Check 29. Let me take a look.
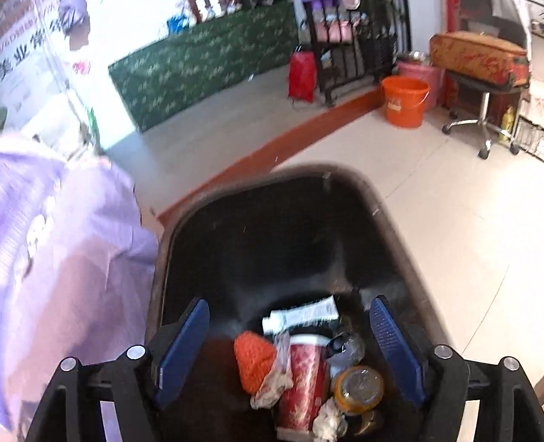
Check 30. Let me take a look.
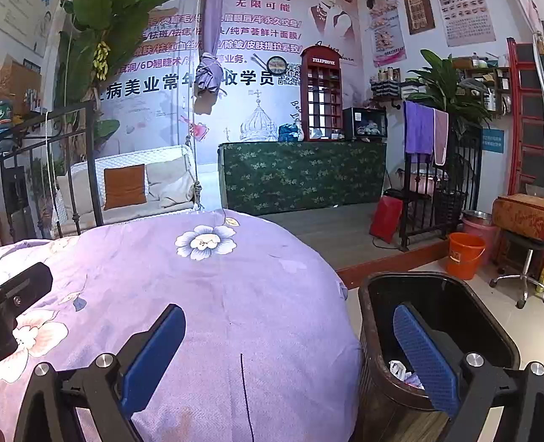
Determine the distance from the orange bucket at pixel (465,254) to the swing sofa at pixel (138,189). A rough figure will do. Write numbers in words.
two thousand four hundred thirty-one millimetres
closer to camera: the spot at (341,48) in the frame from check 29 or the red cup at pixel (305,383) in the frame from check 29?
the red cup at pixel (305,383) in the frame from check 29
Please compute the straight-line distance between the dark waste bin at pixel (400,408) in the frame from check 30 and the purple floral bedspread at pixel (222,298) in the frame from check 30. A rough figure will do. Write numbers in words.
two hundred fifty-one millimetres
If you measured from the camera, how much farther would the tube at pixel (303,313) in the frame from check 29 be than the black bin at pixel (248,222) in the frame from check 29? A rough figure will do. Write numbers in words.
one hundred seventeen millimetres
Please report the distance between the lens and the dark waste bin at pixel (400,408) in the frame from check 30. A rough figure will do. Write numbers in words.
one hundred ninety-three millimetres
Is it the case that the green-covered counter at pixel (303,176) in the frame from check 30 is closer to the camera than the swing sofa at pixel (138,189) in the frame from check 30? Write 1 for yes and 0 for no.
0
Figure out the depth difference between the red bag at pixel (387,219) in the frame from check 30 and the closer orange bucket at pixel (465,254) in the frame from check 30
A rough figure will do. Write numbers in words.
four hundred thirty-seven millimetres
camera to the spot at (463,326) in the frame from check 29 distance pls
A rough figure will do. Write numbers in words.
five hundred seventy-eight millimetres
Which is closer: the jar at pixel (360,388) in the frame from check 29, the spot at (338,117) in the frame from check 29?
the jar at pixel (360,388) in the frame from check 29
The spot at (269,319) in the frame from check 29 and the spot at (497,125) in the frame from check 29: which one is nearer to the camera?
the spot at (269,319) in the frame from check 29
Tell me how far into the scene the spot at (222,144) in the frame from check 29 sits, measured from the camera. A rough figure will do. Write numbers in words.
one thousand three hundred ninety-eight millimetres
